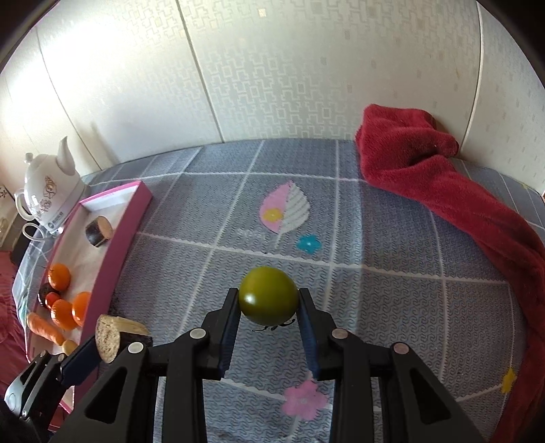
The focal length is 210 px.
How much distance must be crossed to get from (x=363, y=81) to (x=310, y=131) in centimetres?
10.8

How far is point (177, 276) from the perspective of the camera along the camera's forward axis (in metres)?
0.176

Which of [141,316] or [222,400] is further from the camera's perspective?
[141,316]

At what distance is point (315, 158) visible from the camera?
0.779 ft

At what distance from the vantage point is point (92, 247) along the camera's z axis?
0.224 m

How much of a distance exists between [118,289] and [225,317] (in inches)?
6.57

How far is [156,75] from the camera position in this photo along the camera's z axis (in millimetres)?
212

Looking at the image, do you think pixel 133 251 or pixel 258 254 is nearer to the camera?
pixel 258 254

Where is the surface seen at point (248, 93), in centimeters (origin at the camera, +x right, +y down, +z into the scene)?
(-2.6, -19.6, 23.4)

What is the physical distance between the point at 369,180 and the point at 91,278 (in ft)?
1.129

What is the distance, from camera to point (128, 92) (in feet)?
0.764

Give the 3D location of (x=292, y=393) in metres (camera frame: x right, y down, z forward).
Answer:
(0.016, 0.102, 0.109)

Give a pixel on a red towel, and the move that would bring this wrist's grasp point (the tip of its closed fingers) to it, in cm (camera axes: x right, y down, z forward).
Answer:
(443, 191), offset (15.6, -7.8, 0.6)

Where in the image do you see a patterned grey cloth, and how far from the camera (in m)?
[375, 266], 0.149 m

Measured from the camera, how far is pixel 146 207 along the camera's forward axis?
9.53 inches

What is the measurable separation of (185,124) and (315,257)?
29.4cm

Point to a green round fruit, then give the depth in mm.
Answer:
(267, 295), 100 mm

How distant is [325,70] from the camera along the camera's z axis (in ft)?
0.612

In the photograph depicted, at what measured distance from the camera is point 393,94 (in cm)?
18.3
